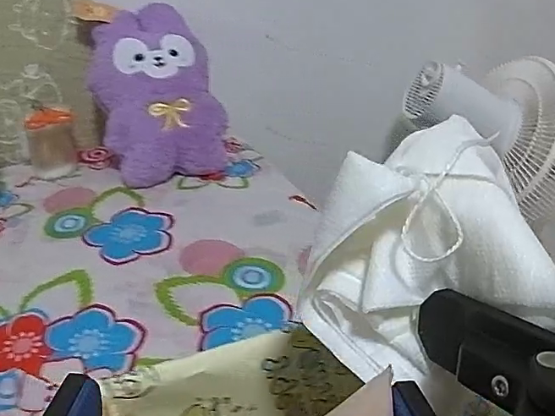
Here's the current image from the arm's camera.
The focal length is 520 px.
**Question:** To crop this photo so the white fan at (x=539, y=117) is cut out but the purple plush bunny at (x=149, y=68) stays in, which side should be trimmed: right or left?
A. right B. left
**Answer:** A

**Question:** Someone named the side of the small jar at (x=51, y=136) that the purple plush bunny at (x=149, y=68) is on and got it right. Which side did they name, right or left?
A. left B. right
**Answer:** B

